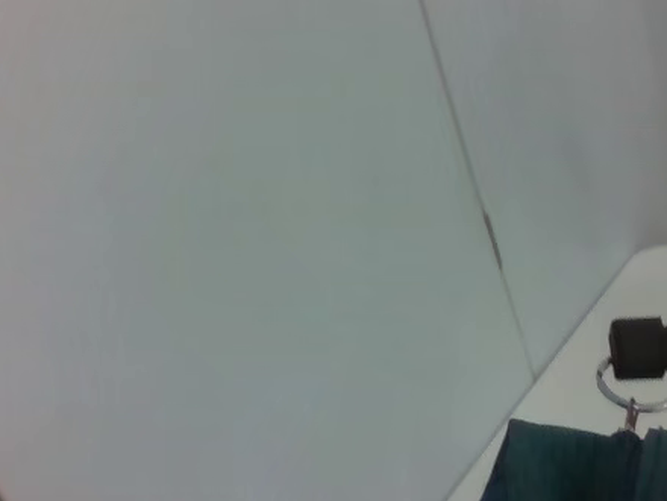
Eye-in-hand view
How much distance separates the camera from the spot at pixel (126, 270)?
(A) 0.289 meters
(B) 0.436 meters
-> B
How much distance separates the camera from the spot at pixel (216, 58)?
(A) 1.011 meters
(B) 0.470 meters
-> B
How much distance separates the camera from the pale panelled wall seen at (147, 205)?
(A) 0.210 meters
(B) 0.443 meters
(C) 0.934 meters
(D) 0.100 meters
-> B
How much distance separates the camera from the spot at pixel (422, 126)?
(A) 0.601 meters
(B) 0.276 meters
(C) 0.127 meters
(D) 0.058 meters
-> A
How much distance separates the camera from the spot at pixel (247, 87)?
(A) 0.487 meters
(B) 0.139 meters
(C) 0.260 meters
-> A
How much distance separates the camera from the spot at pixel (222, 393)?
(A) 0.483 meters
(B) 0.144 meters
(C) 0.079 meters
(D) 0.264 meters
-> A
